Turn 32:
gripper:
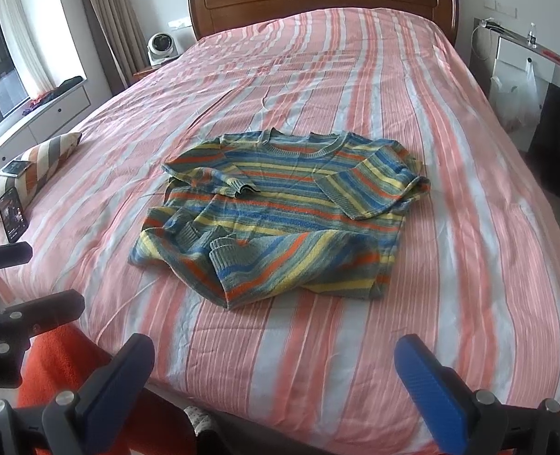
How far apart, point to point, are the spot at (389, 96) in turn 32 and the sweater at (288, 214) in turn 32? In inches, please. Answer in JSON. {"value_in": 21.0}
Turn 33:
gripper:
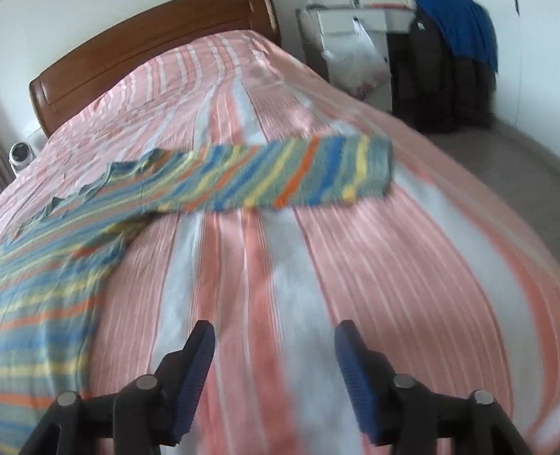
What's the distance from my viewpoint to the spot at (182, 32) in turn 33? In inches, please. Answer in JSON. {"value_in": 54.8}
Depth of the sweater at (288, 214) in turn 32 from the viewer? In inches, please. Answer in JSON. {"value_in": 15.3}
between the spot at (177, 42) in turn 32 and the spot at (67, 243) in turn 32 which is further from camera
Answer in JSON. {"value": "spot at (177, 42) in turn 32"}
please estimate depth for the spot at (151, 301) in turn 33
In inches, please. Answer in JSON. {"value_in": 7.2}
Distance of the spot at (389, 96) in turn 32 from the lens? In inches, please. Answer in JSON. {"value_in": 26.7}
